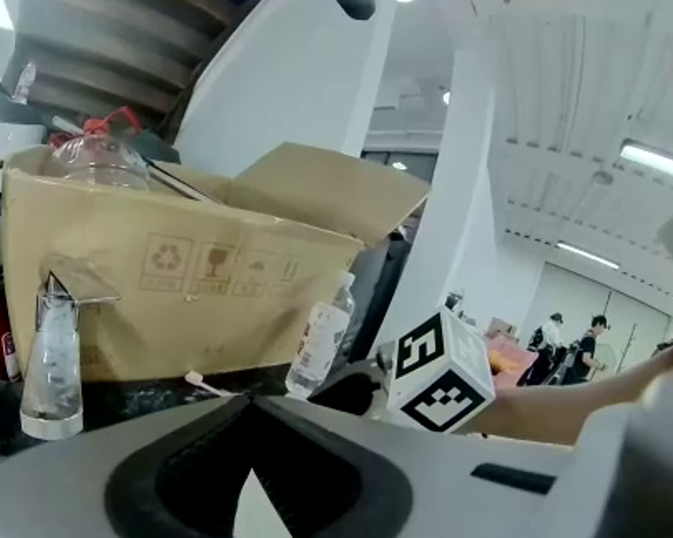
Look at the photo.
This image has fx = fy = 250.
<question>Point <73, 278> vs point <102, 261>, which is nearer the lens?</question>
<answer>point <73, 278></answer>
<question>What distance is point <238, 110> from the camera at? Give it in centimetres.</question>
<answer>115.2 cm</answer>
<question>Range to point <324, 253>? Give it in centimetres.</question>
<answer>41.1 cm</answer>
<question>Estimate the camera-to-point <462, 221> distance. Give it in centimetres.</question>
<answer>134.9 cm</answer>
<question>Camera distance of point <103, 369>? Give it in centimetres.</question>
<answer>21.3 cm</answer>
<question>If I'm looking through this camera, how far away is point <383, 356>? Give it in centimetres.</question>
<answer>25.3 cm</answer>
